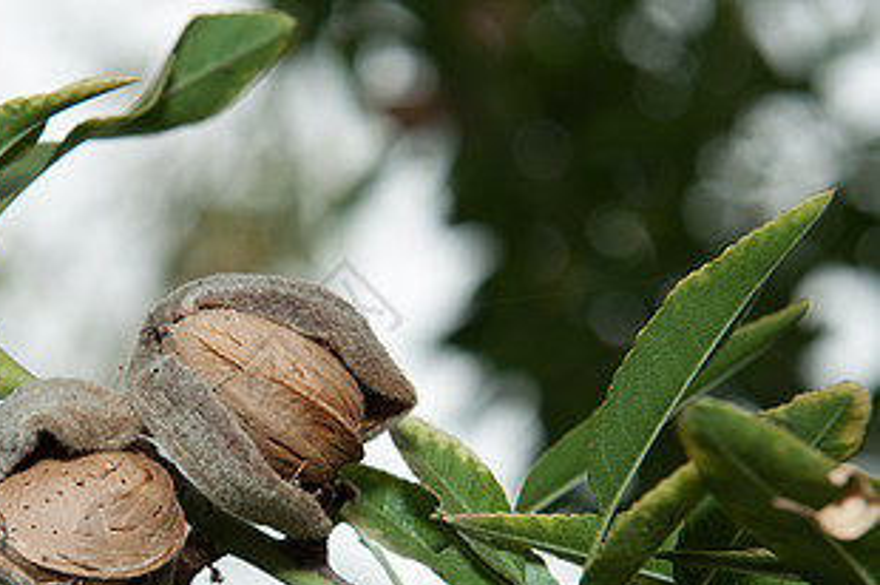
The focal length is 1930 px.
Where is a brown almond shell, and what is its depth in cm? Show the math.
Position in the image: (220, 427)
Endpoints: (157, 441), (376, 336)
Size in pixels = √((376 − 157)² + (441 − 336)²) = 243 px
True size ≈ 3.2 cm
Distance from the camera = focal length × true size / size in pixels = 1930 × 3.2 / 243 = 25.4 cm
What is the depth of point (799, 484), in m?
0.20
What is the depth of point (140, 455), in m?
0.26
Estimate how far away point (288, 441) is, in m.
0.26
